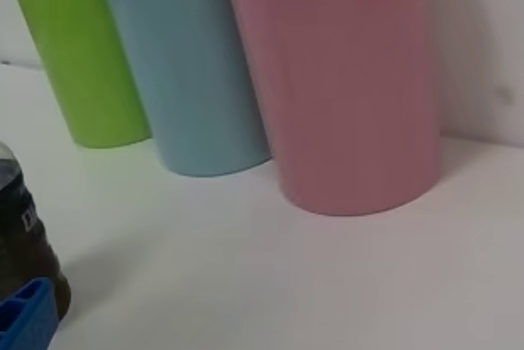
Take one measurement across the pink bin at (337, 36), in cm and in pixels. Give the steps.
True size ≈ 14.2 cm
Edge pixels: (256, 85), (430, 36)
Size in pixels = sqrt((430 - 256)^2 + (85 - 36)^2) = 181 px
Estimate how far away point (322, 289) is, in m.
0.47
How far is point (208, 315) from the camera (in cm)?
46.6
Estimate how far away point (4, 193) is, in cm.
43.9
